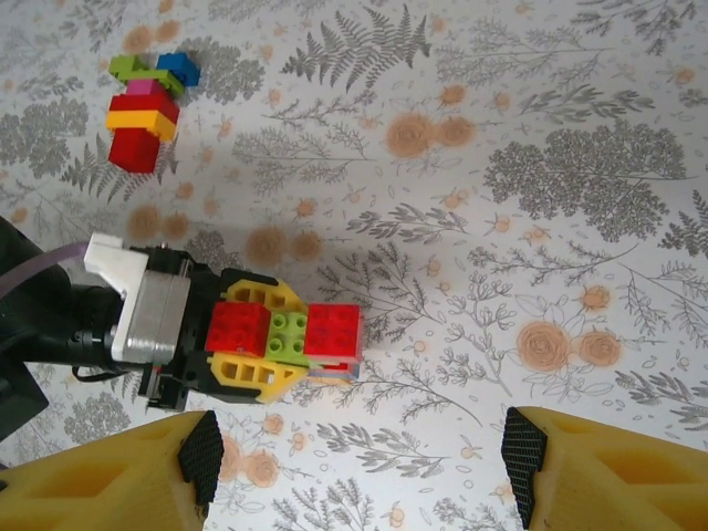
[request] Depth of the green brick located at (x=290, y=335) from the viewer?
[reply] 28.0 cm
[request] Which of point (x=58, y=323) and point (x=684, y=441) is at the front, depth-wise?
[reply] point (x=58, y=323)
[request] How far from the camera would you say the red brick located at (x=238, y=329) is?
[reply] 26.8 cm
